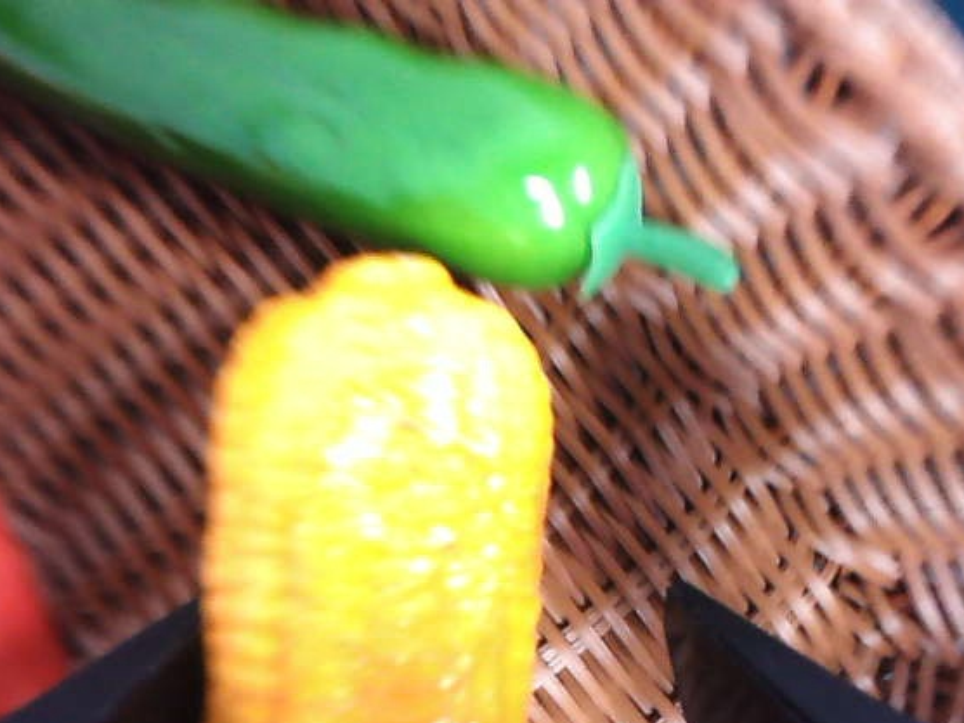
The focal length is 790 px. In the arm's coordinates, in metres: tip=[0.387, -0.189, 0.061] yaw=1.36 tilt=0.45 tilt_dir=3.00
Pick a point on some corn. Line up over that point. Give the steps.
Corn: pixel (377, 555)
Going straight down, the gripper lands at: (456, 606)
Offset right in the picture ≈ -0.008 m
Offset up in the picture ≈ 0.010 m
Picture right, in the arm's axes = (cos(yaw), sin(yaw)) = (cos(1.36), sin(1.36)) = (0.209, 0.978)
Picture up, in the arm's axes = (-sin(yaw), cos(yaw)) = (-0.978, 0.209)
Move = offset right × picture right + offset up × picture up = -0.008 × (0.209, 0.978) + 0.010 × (-0.978, 0.209) = (-0.011, -0.006) m
New position = tip + move = (0.387, -0.189) + (-0.011, -0.006) = (0.376, -0.195) m
Distance to move = √((-0.011)² + (-0.006)²) = 0.013 m
Already lined up (within 0.02 m)? 0.013 < 0.02, so yes
